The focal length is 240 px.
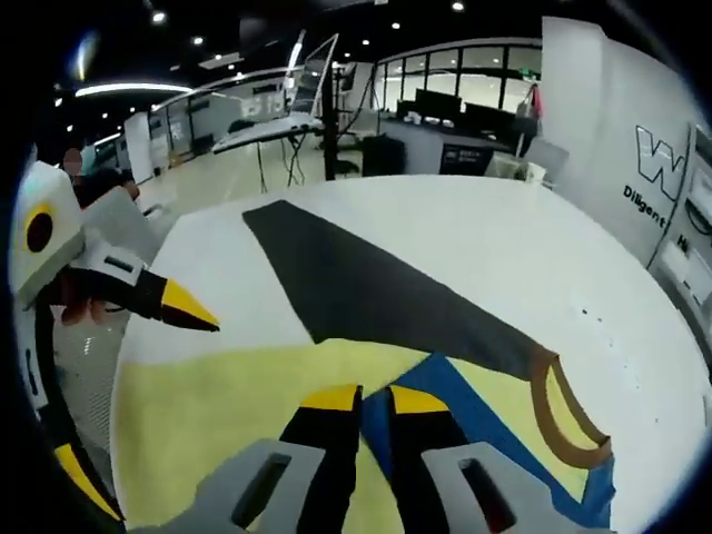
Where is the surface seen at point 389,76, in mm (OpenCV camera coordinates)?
(522, -5060, 4247)

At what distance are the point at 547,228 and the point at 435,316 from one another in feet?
1.305

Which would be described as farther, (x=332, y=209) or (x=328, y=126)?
(x=328, y=126)

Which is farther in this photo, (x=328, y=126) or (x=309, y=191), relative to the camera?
(x=328, y=126)

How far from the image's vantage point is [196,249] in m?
0.292

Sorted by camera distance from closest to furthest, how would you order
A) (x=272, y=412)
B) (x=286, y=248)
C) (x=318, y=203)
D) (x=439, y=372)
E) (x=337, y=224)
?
(x=272, y=412)
(x=439, y=372)
(x=286, y=248)
(x=337, y=224)
(x=318, y=203)

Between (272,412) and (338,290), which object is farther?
(338,290)

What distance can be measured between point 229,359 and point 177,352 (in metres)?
0.067

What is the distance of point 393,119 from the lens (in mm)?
2201

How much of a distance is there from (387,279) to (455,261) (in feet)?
0.318

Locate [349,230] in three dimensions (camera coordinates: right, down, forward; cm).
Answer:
(-2.7, -6.8, 32.7)

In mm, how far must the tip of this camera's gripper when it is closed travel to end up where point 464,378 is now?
80

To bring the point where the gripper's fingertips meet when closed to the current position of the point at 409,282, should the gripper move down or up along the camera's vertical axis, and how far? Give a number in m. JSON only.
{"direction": "up", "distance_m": 0.052}

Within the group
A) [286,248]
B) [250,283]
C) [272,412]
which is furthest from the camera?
[286,248]

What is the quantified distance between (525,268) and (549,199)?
51.7 cm

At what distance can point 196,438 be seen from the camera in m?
0.112

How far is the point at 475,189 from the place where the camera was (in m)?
0.509

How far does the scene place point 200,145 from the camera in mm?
4054

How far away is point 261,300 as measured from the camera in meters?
0.225

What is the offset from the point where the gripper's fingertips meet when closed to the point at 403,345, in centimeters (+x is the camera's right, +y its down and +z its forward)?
(1.8, 0.1, 6.5)

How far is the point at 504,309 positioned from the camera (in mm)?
226

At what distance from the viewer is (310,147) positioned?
148.27 inches

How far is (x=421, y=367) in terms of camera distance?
175mm

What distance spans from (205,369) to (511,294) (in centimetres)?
33.1

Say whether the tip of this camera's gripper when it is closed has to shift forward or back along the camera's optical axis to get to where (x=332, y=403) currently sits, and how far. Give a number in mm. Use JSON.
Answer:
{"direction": "back", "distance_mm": 43}

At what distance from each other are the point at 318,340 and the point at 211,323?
0.091m

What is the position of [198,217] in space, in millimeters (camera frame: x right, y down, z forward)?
(-345, -124, 374)
